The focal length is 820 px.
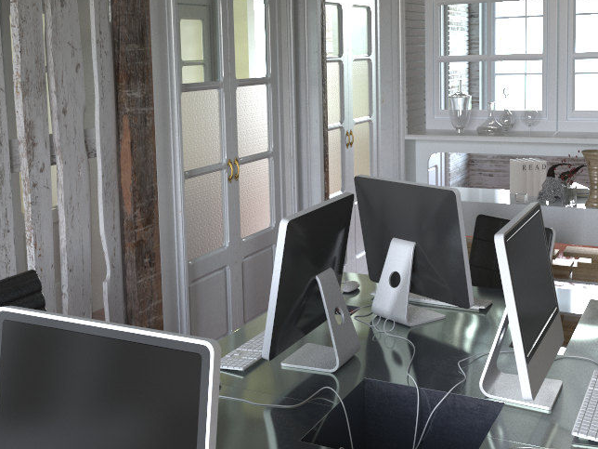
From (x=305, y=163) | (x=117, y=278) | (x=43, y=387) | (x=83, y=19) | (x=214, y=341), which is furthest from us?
(x=83, y=19)

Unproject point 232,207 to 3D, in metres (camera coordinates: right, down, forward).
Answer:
(-0.34, -0.09, 4.25)

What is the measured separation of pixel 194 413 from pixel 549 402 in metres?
1.22

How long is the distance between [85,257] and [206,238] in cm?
91

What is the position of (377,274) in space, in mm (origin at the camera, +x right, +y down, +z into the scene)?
(291, 184, 3112)

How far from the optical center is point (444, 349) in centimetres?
265

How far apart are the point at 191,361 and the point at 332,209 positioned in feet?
4.07

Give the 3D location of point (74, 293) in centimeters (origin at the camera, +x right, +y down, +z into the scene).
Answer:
(-88, 27, 321)

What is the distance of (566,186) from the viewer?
4222 millimetres

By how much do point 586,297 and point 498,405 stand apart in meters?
2.52

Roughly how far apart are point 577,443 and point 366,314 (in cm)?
106

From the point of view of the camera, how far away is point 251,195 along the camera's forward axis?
4.45 metres

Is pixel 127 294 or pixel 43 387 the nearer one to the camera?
pixel 43 387

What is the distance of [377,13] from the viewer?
586cm

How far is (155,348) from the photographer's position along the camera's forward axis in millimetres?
1380

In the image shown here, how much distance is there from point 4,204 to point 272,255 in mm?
2093

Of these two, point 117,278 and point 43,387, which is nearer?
point 43,387

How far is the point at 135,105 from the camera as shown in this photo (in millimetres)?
3380

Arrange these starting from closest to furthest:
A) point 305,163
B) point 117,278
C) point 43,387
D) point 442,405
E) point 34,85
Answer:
point 43,387 < point 442,405 < point 34,85 < point 117,278 < point 305,163

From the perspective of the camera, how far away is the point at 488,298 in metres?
3.16

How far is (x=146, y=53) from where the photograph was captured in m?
3.42

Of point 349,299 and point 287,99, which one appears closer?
point 349,299

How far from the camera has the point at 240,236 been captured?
4384mm
